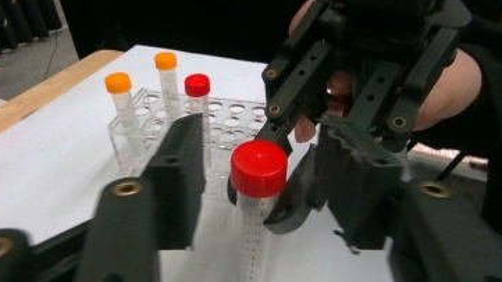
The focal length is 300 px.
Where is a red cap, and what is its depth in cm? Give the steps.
Location: (259, 157)
Endpoints: (259, 141), (259, 196)
Size in the image = 196 − 141 = 55 px
Real size ≈ 2.2 cm
Depth = focal length × real size ÷ size in the image = 300 × 2.2 ÷ 55 = 12.0 cm
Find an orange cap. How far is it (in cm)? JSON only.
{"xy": [117, 82], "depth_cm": 26.0}
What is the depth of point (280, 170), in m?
0.108
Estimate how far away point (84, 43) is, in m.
1.442
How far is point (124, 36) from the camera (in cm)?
149.6
